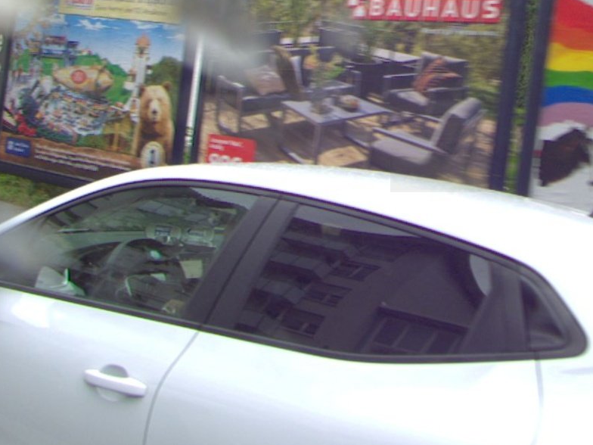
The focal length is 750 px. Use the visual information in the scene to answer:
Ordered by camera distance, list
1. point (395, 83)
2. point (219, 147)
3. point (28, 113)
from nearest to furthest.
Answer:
point (395, 83), point (219, 147), point (28, 113)

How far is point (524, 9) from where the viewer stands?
6251 mm

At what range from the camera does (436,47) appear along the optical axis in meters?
6.81

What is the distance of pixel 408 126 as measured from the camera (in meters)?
7.00

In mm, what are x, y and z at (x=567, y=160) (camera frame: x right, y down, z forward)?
(2305, -503, 6094)

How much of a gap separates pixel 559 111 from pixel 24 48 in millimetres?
7729

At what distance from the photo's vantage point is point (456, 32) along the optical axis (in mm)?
6680

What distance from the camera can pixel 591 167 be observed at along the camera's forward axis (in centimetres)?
597

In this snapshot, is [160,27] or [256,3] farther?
[160,27]

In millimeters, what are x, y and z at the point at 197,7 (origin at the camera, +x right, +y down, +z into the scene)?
(-1120, -2379, 8593)

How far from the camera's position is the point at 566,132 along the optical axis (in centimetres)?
613

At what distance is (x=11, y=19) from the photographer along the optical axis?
10870 millimetres

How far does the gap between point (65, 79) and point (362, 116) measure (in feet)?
15.6

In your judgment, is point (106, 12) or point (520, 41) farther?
point (106, 12)

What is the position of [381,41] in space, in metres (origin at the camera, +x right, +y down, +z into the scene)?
(0.84, -1.71, 7.17)

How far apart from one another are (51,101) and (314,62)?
436 centimetres

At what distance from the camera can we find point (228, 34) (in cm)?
839

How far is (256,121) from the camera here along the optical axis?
817 centimetres

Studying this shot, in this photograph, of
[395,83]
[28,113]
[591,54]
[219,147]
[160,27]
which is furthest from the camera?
[28,113]

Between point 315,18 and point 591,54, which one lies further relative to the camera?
point 315,18

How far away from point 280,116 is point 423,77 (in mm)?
1751

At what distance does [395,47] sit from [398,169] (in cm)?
113

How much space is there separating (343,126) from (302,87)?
2.09 ft
